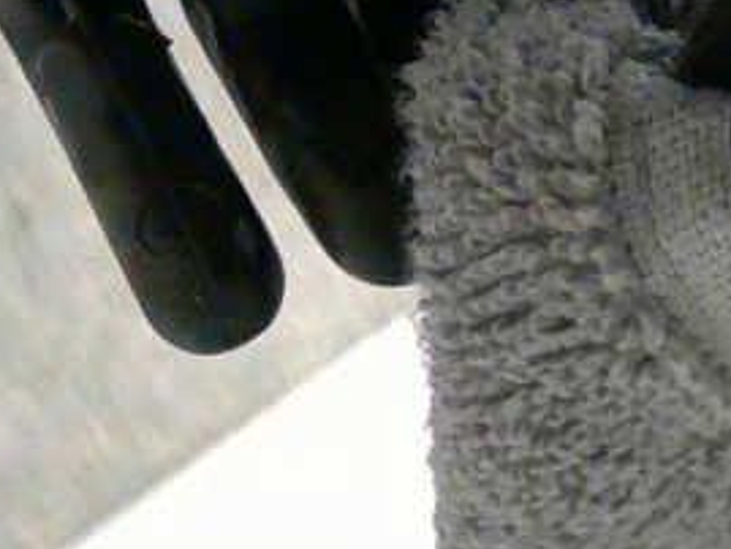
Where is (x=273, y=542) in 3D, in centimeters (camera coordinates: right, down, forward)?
(-4.3, 12.9, 51.7)

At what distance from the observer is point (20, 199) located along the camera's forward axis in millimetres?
597

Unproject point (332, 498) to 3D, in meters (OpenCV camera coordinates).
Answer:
(-0.015, 0.112, 0.534)

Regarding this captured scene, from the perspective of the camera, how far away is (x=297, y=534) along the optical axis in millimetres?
510

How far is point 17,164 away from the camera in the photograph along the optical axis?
59.9 cm

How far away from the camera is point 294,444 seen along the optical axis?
646 mm

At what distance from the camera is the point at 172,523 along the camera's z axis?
24.09 inches

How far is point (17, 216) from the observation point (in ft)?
1.95

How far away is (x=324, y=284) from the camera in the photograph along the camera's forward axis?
0.70m

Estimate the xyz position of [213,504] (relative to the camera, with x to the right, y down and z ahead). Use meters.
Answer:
(-0.084, 0.129, 0.611)

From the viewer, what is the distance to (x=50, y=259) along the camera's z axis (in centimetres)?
60.2

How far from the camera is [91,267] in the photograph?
0.61 metres
